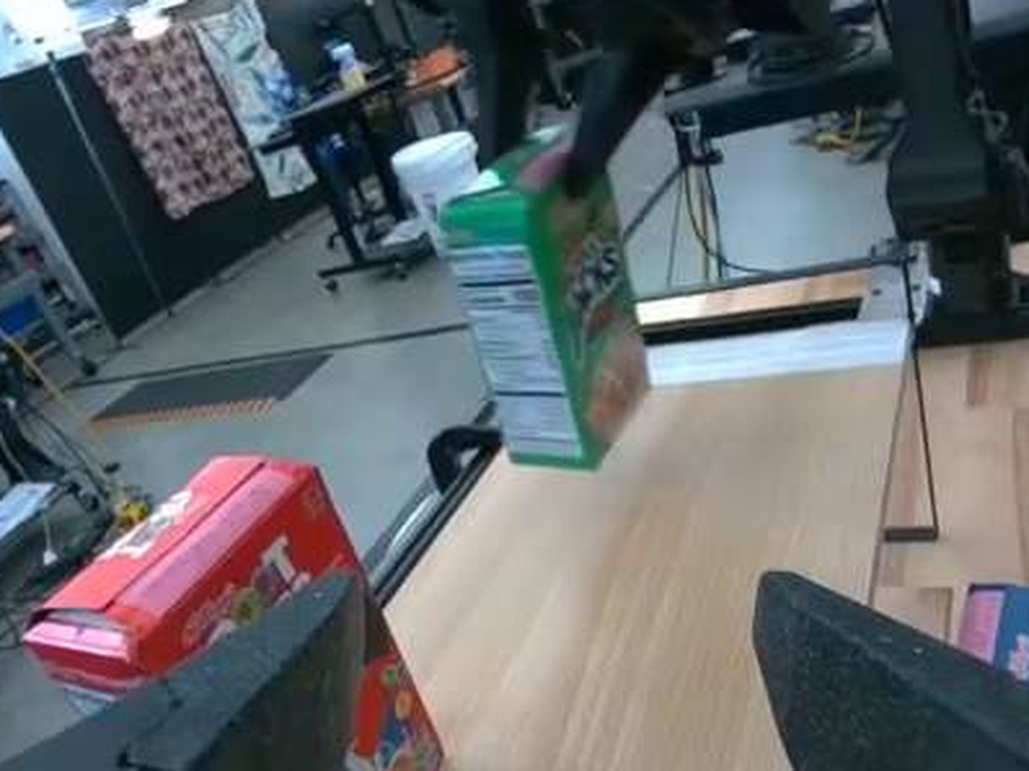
Suppose you trimmed away the left half of the picture. Would most of the red box at (239, 539) remain?
Answer:
no
If the left and right halves of the photo were swapped, would the part of the red box at (239, 539) end up in the left half?
Answer:
no
